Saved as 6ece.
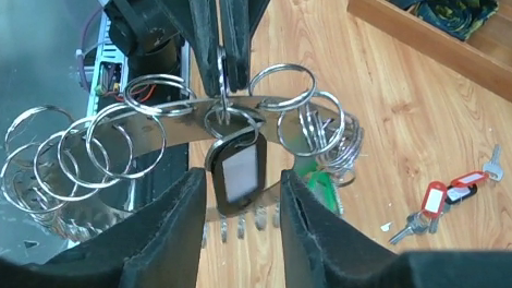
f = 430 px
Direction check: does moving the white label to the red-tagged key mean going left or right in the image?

right

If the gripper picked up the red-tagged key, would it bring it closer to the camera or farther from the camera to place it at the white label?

closer

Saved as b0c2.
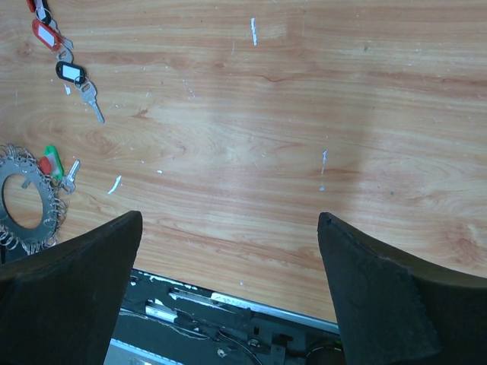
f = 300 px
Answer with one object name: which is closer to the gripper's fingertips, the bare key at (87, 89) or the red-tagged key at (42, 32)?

the bare key

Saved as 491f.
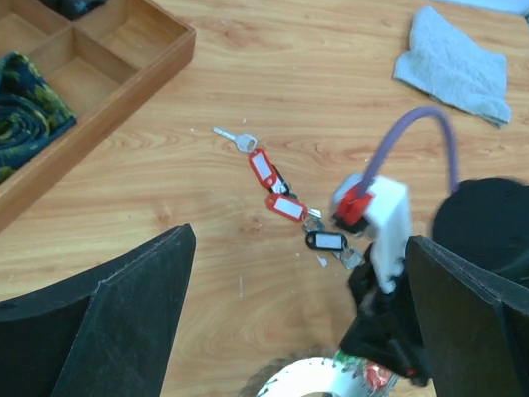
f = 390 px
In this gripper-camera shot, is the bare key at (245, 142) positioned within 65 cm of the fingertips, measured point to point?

yep

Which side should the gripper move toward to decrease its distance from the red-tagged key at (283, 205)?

left

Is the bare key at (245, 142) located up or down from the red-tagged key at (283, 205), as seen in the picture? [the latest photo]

up

